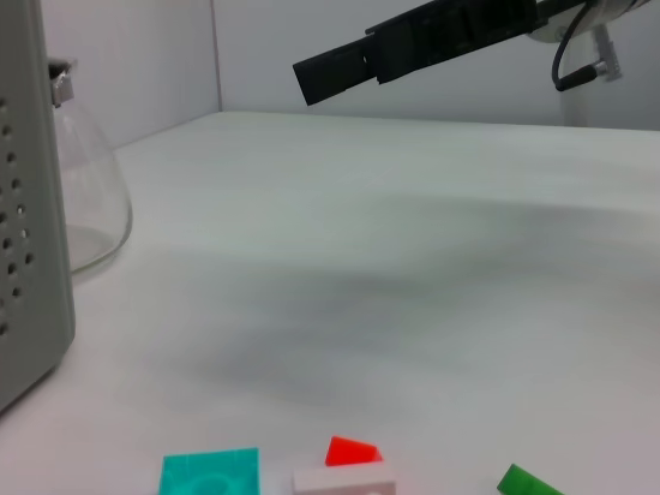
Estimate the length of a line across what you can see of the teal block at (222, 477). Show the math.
Actual span ≈ 3.2 cm
Edges: (161, 477), (259, 477)
Span in pixels = 259 − 161 = 98 px
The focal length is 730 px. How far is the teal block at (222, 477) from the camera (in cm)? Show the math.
Depth = focal length × actual span / span in pixels = 730 × 3.2 / 98 = 23.8 cm
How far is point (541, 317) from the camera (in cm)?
35.7
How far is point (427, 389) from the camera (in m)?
0.302
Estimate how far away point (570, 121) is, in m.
0.757
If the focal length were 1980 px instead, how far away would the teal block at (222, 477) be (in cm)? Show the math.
Depth = focal length × actual span / span in pixels = 1980 × 3.2 / 98 = 64.7 cm
